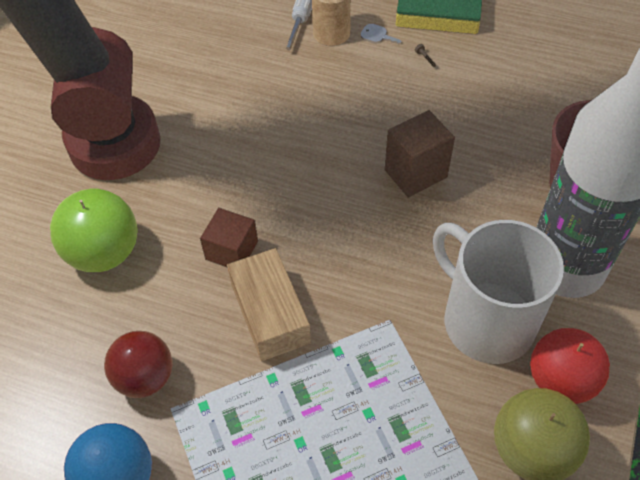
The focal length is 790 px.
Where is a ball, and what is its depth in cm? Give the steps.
Position in the image: (138, 364)
Endpoints: (104, 364), (171, 364)
Apparent span = 171 - 104 = 67 px
Real span ≈ 5.4 cm
Depth = focal length × real span / apparent span = 790 × 5.4 / 67 = 63.7 cm
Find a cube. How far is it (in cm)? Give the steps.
Position in the image: (228, 237)
Endpoints: (220, 264), (237, 214)
Apparent span = √((237 - 220)² + (264 - 214)²) = 53 px
Real span ≈ 5.1 cm
Depth = focal length × real span / apparent span = 790 × 5.1 / 53 = 76.0 cm
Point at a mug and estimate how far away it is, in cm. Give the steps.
Position in the image: (503, 276)
Endpoints: (496, 220), (504, 362)
Apparent span = √((504 - 496)² + (362 - 220)²) = 142 px
Real span ≈ 12.8 cm
Depth = focal length × real span / apparent span = 790 × 12.8 / 142 = 71.2 cm
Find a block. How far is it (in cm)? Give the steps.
Position in the image: (269, 304)
Endpoints: (251, 256), (288, 351)
Apparent span = √((288 - 251)² + (351 - 256)²) = 102 px
Real span ≈ 9.2 cm
Depth = focal length × real span / apparent span = 790 × 9.2 / 102 = 71.3 cm
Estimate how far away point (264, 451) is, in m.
0.66
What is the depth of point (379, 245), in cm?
77.0
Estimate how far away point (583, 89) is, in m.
0.88
